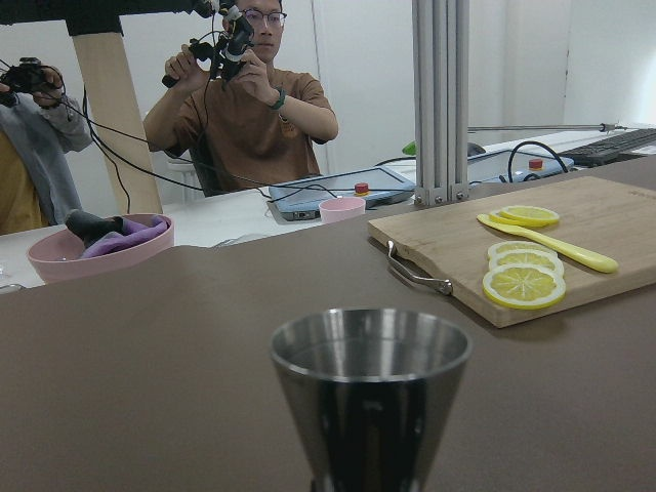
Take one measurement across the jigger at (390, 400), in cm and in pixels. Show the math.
Real size ≈ 6.4 cm
Endpoints: (287, 400), (452, 400)
Size in the image = 452 − 287 = 165 px
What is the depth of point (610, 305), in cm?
36.6
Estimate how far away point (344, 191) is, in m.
1.019
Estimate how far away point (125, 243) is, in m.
0.643
